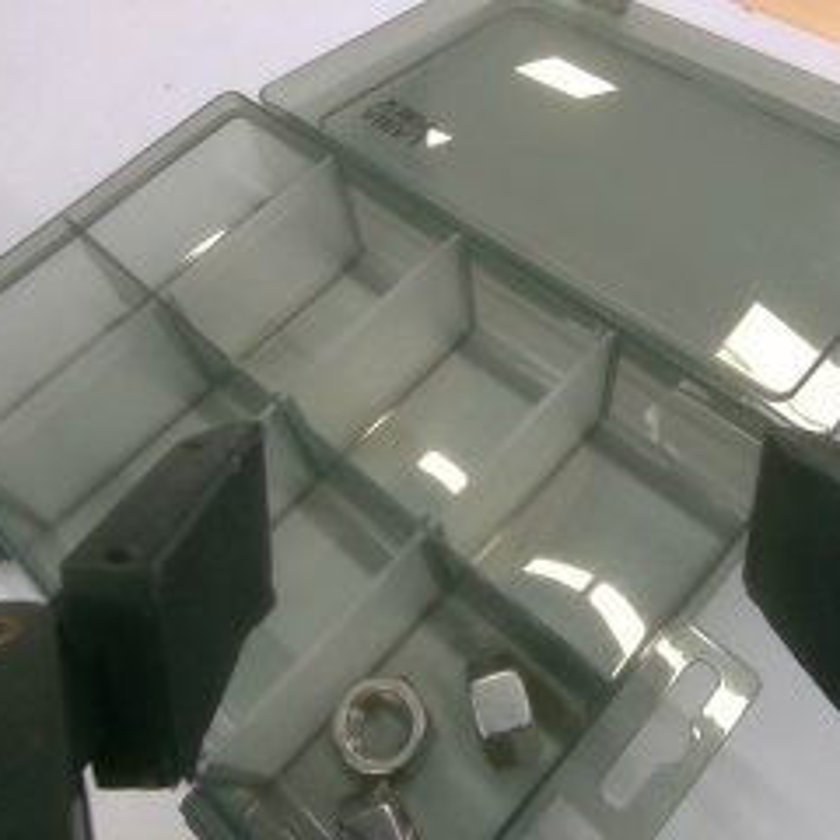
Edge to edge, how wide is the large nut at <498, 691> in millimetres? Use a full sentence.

The large nut at <498, 691> is approximately 11 millimetres in width.

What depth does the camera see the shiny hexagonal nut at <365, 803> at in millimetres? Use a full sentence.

In camera coordinates, the shiny hexagonal nut at <365, 803> has a depth of 157 millimetres.

